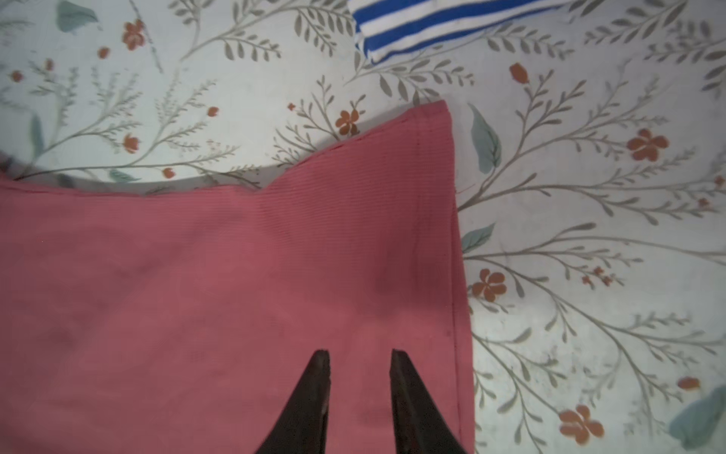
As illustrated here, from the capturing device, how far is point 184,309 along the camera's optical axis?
0.147 meters

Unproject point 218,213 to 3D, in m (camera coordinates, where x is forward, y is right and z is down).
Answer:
(0.142, -0.080, -0.004)

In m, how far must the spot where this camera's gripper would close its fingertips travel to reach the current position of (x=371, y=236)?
0.059

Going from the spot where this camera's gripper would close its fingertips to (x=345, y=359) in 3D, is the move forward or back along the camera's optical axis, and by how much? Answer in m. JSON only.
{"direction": "forward", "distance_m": 0.044}

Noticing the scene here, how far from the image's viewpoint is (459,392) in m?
0.131

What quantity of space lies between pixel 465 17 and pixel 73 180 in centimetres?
24.4

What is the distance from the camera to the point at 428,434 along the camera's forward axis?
5.9 cm

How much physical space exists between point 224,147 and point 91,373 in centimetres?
15.7

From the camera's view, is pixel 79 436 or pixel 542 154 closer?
pixel 542 154

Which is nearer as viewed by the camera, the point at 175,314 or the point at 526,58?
the point at 526,58

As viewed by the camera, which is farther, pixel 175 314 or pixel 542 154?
pixel 175 314

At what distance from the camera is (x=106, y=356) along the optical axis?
0.511 feet

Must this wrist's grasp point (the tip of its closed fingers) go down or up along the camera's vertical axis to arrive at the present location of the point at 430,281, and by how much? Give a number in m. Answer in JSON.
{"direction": "up", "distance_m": 0.022}

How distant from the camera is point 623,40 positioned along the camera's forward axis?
0.114m

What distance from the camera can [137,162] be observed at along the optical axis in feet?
0.511

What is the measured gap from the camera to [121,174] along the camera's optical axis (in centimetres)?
15.8

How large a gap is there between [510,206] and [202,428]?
0.208 meters

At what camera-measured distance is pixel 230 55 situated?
14.4cm

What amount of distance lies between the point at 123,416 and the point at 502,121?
0.271 meters

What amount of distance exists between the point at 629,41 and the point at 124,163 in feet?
0.902

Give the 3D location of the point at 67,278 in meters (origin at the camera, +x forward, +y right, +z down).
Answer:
(0.161, -0.187, 0.034)

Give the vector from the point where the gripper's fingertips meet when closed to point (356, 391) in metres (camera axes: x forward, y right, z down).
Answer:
(0.044, -0.002, 0.036)

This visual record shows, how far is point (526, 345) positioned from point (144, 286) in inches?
8.42

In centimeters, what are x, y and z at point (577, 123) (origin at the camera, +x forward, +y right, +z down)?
(11.9, 10.2, -4.3)

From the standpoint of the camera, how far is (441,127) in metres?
0.125
